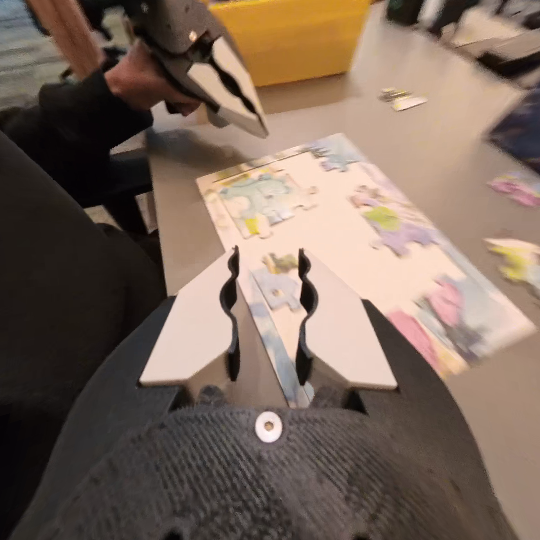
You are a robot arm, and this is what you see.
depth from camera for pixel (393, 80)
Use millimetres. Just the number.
388

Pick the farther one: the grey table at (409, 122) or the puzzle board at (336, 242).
grey table

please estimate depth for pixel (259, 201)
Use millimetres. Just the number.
269

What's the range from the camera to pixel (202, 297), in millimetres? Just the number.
92

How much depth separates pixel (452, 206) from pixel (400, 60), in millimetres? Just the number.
161

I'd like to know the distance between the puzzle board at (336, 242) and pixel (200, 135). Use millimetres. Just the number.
259

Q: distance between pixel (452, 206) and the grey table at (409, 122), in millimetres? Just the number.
162

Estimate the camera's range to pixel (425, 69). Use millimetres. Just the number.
402

